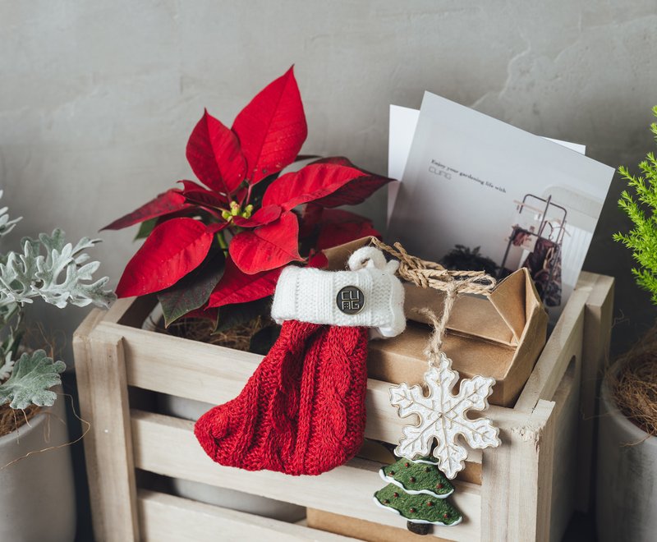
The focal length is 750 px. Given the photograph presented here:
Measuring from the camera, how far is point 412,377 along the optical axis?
0.72m

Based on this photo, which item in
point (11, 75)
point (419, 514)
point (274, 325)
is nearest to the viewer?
point (419, 514)

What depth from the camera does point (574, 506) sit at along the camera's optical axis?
0.98 metres

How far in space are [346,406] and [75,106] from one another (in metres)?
0.60

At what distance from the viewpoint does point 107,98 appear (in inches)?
40.0

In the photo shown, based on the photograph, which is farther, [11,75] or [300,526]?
[11,75]

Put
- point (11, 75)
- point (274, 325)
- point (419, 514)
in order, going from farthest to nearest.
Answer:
point (11, 75), point (274, 325), point (419, 514)

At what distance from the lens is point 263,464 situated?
712mm

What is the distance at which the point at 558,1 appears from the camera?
33.8 inches

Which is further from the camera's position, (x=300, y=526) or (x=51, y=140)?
(x=51, y=140)

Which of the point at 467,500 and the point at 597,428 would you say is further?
the point at 597,428

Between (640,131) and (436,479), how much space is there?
0.49 m

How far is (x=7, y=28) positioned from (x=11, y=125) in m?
0.13

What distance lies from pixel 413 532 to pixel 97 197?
0.65 metres

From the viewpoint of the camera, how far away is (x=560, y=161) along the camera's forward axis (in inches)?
31.4

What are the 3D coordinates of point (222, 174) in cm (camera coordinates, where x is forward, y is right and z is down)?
(84, -12, -11)

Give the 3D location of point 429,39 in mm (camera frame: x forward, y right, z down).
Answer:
(910, 123, -279)

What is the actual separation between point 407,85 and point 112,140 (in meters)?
0.41

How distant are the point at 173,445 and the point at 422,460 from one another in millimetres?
295

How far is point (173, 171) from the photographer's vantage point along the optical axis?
1.05 m

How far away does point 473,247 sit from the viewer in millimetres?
885

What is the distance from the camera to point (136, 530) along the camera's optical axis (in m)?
0.90

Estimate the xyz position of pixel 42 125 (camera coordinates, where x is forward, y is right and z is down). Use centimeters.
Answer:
(104, -39, -20)
